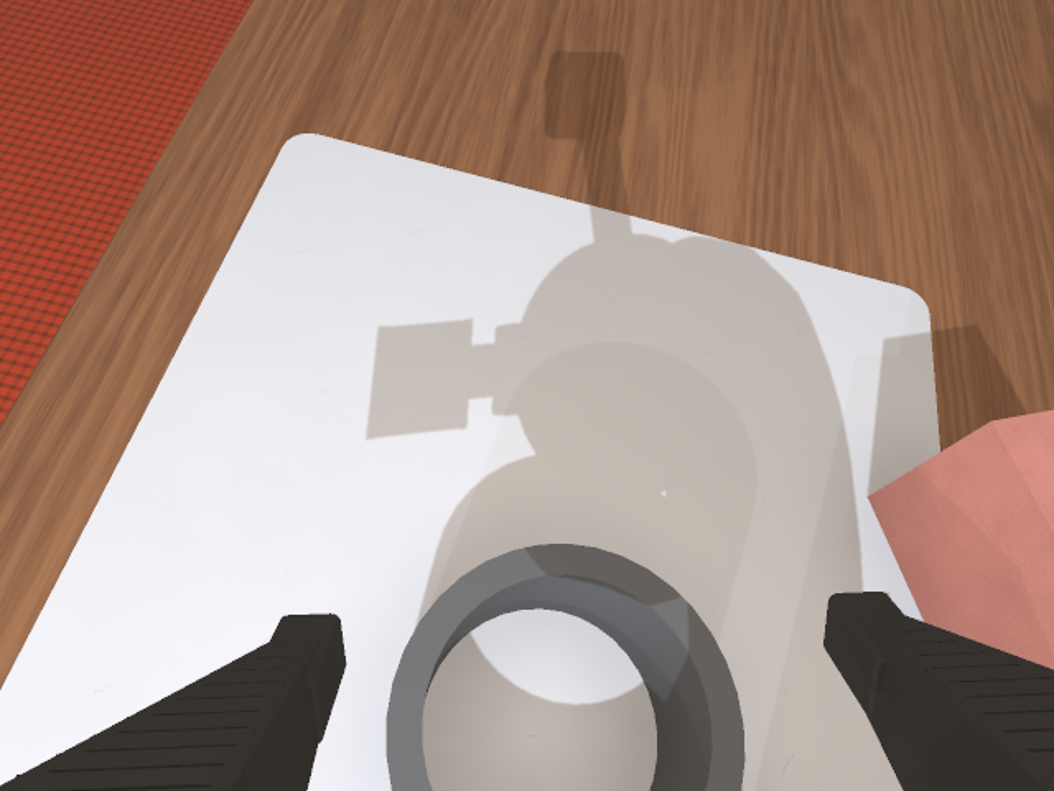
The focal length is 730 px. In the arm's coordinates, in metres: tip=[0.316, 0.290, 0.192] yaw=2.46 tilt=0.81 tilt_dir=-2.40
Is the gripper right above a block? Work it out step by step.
Block: at (982, 536)
Going straight down, the gripper lands at: (505, 696)
Offset right in the picture ≈ 0.151 m
Offset up in the picture ≈ 0.040 m
Picture right, in the arm's axes = (cos(yaw), sin(yaw)) = (cos(2.46), sin(2.46)) = (-0.777, 0.630)
Picture up, in the arm's axes = (-sin(yaw), cos(yaw)) = (-0.630, -0.777)
Move = offset right * picture right + offset up * picture up = 0.151 * (-0.777, 0.630) + 0.040 * (-0.630, -0.777) = (-0.143, 0.064) m
Goal = tip + move = (0.316, 0.290) + (-0.143, 0.064) = (0.173, 0.354) m
Distance to move = sqrt((-0.143)^2 + 0.064^2) = 0.157 m
Lined up (within 0.02 m)? 0.157 >= 0.02, so no
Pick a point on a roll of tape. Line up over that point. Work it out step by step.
Roll of tape: at (621, 613)
Going straight down, the gripper lands at: (505, 696)
Offset right in the picture ≈ 0.033 m
Offset up in the picture ≈ 0.020 m
Picture right, in the arm's axes = (cos(yaw), sin(yaw)) = (cos(2.46), sin(2.46)) = (-0.777, 0.630)
Picture up, in the arm's axes = (-sin(yaw), cos(yaw)) = (-0.630, -0.777)
Move = offset right * picture right + offset up * picture up = 0.033 * (-0.777, 0.630) + 0.020 * (-0.630, -0.777) = (-0.038, 0.005) m
Goal = tip + move = (0.316, 0.290) + (-0.038, 0.005) = (0.278, 0.295) m
Distance to move = sqrt((-0.038)^2 + 0.005^2) = 0.038 m
Lined up before the move (within 0.02 m)? 0.038 >= 0.02, so no
